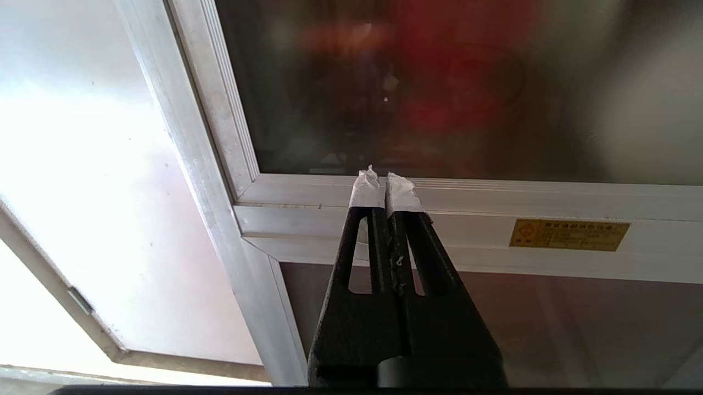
Going straight from the door @ [440, 82] to the silver rail @ [494, 191] covers 109 mm.
The estimated length of the yellow label @ [568, 233] is 94 mm.
The silver rail @ [494, 191] appears at a camera distance of 313 mm.
